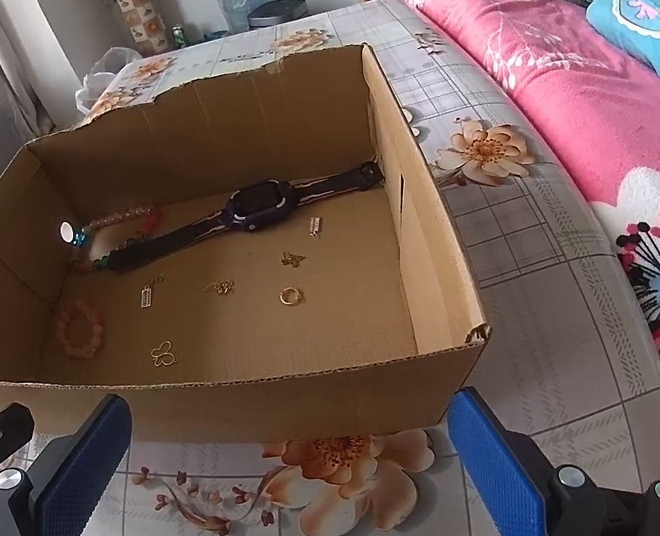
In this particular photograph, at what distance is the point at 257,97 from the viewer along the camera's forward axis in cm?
26.4

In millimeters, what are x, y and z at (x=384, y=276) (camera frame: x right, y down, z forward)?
(37, 6, 261)

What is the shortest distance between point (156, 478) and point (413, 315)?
0.185m

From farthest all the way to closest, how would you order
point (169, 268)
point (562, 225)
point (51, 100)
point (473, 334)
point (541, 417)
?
1. point (51, 100)
2. point (169, 268)
3. point (562, 225)
4. point (541, 417)
5. point (473, 334)

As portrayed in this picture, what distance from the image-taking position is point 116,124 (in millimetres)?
263

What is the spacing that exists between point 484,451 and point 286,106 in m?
0.258

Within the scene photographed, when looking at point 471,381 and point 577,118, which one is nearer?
point 471,381

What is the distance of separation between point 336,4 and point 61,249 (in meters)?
2.060

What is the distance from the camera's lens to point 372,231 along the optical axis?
0.936 ft

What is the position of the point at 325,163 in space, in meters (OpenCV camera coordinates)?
(-0.003, -0.085, 0.315)

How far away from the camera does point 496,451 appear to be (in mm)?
78

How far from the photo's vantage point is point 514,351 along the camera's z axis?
20.9 cm

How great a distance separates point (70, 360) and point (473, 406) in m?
0.286

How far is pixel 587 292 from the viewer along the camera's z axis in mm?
211

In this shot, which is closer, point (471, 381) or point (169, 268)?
point (471, 381)

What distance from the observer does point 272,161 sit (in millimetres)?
309

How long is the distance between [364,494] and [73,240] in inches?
13.11

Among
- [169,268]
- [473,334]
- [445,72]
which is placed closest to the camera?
[473,334]

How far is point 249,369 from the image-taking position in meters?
0.234

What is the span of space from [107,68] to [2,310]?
1794 millimetres

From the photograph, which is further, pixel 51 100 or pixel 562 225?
pixel 51 100

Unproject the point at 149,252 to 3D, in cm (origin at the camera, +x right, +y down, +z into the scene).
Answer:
(-14.7, -1.4, 29.9)

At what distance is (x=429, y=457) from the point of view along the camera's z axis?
0.189 meters
